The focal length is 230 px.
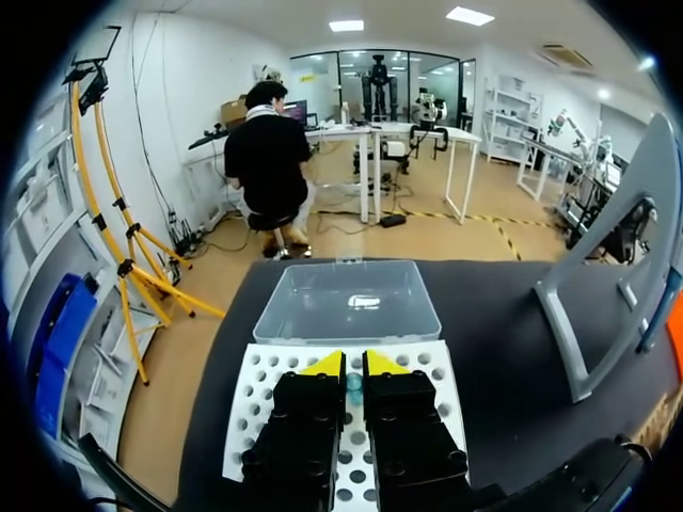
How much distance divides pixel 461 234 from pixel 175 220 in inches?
97.14

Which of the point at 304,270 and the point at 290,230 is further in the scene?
the point at 290,230

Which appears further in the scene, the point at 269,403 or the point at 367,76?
the point at 367,76

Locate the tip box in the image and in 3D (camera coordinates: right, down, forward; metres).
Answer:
(257, 385), at (-0.056, 0.069, 0.111)

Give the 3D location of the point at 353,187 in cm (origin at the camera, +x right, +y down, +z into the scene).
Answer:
(1.0, -81.9, 222.1)

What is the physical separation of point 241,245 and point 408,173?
210.5 cm

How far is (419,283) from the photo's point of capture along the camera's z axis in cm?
19.7

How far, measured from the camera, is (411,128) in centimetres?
121.1

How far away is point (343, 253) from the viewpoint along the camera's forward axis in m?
1.536

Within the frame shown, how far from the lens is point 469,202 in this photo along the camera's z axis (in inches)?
79.99

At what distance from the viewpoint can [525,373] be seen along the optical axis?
0.156 meters

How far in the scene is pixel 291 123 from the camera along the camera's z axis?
960mm

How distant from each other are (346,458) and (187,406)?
1.230 m

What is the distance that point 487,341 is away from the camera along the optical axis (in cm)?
19.0

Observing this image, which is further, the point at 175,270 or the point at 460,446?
the point at 175,270

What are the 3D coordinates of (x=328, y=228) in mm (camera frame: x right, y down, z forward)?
(-194, -303, 1764)

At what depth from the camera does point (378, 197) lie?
5.519 ft

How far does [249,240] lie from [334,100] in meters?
4.492
